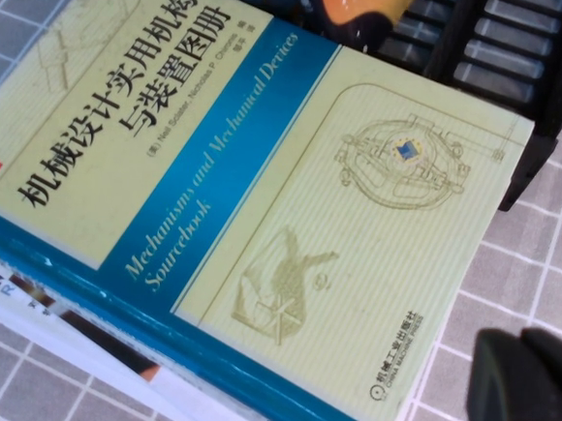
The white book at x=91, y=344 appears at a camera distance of thirty-three centimetres.
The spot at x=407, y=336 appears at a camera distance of twenty-seven centimetres.
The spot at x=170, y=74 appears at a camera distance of thirty-three centimetres.
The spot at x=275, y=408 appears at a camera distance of twenty-six centimetres.
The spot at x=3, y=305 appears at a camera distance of thirty-five centimetres.
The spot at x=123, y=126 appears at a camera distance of thirty-two centimetres.
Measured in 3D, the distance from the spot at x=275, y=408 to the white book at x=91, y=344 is thirteen centimetres.
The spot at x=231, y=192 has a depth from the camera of thirty centimetres.
